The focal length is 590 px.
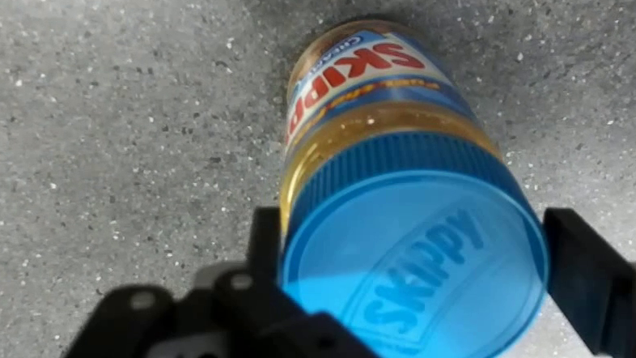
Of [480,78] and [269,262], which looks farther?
[480,78]

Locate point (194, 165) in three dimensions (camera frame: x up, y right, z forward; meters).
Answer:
(0.007, -0.063, 0.299)

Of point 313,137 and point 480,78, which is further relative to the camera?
point 480,78

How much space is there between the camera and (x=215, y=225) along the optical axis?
0.32 metres

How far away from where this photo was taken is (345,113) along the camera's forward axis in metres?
0.19

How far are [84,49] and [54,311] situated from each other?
161 millimetres

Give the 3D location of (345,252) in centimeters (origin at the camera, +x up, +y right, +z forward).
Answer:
(-2.0, 0.8, 16.3)

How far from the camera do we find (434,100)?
0.19 m

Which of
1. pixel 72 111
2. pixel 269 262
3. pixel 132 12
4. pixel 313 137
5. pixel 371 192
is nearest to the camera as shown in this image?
pixel 269 262

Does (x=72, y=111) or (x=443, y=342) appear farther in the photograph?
(x=72, y=111)

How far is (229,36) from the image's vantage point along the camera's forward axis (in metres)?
0.27

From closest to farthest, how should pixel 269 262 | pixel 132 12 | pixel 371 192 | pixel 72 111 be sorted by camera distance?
pixel 269 262 < pixel 371 192 < pixel 132 12 < pixel 72 111

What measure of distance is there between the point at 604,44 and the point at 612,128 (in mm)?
45

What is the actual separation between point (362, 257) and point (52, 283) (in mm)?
237

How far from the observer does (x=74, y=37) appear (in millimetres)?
266

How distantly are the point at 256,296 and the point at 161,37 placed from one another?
18.6cm

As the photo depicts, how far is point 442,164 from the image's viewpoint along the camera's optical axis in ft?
0.51

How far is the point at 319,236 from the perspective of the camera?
0.16 m

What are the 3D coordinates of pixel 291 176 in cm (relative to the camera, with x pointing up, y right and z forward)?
(0.1, -0.9, 19.4)

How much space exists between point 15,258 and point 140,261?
0.223ft

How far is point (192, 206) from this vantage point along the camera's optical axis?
0.31 metres

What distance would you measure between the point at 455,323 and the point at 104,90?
196mm

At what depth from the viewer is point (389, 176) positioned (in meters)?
0.16
